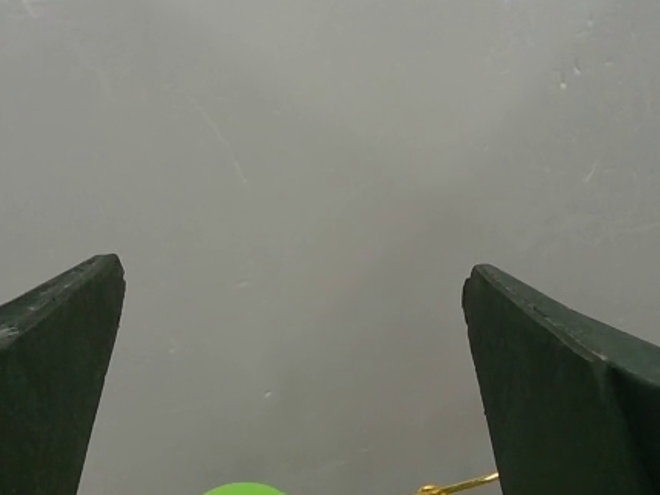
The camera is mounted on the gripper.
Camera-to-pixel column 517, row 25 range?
Pixel column 517, row 25 sits about 439 millimeters away.
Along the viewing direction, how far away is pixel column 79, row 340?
About 119 millimeters from the camera.
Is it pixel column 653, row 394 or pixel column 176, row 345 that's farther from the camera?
Pixel column 176, row 345 is farther.
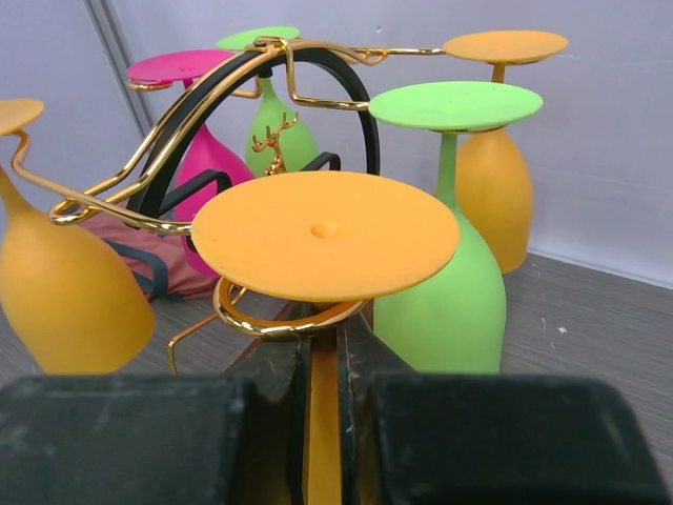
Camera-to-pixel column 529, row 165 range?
Pixel column 529, row 165 sits about 467 millimeters away.
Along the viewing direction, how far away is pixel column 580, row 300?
About 435 millimeters from the camera.
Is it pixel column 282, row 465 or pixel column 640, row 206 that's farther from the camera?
Pixel column 640, row 206 is farther.
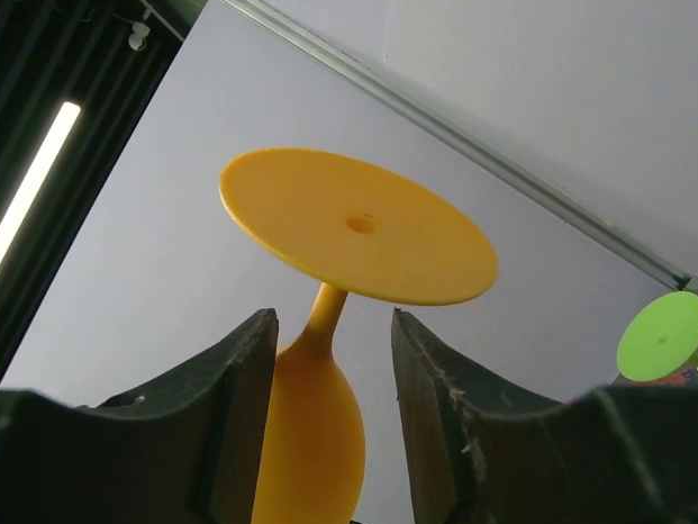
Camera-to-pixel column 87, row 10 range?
Pixel column 87, row 10 sits about 1913 millimeters away.
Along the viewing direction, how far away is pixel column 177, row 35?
About 2330 millimeters from the camera.
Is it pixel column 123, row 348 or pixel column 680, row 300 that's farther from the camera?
Pixel column 123, row 348 is farther.
